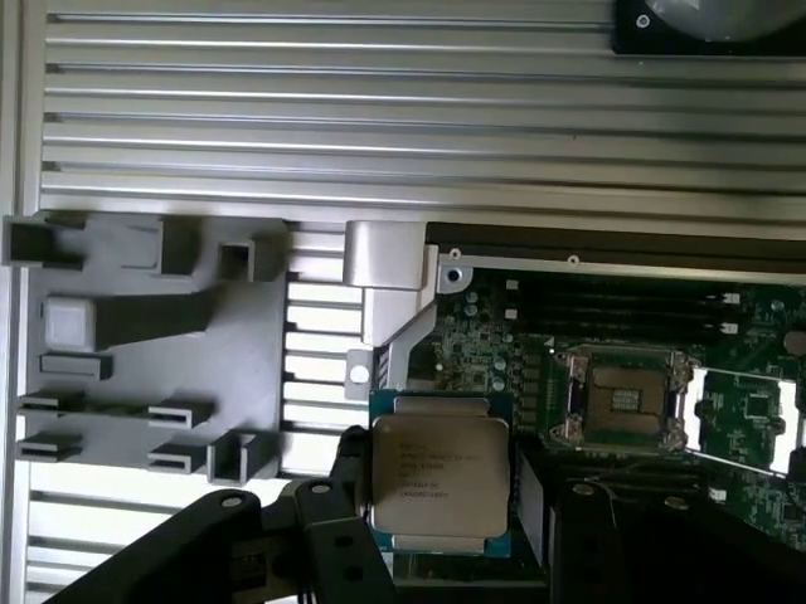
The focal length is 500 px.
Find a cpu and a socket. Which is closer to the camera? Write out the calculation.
Cpu: at (438, 471), depth: about 13.9 cm
Socket: at (622, 403), depth: about 35.1 cm
Depths: 13.9 < 35.1
Answer: cpu
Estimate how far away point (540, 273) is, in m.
0.36
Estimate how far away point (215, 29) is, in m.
0.39
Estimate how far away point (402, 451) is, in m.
0.14
